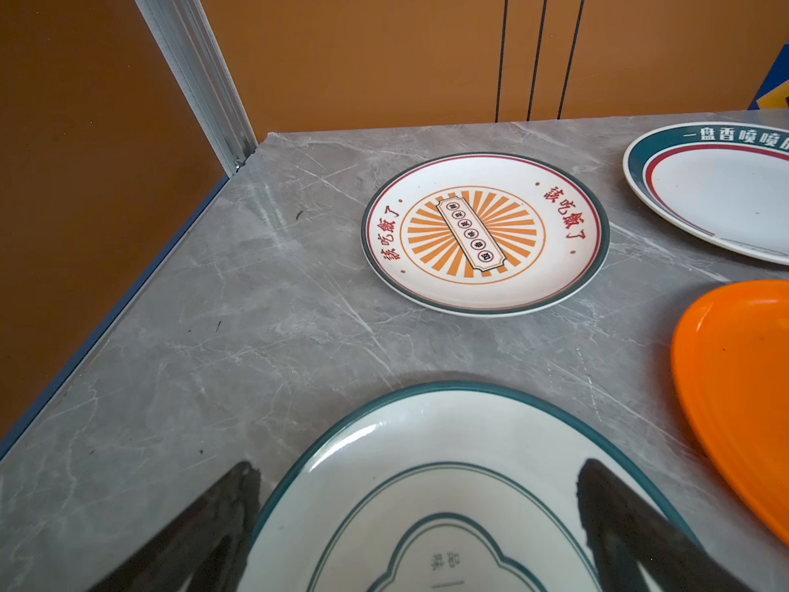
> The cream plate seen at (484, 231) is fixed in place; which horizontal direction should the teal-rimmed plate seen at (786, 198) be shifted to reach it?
Left
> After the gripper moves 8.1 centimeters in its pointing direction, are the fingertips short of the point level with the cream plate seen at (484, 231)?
Yes
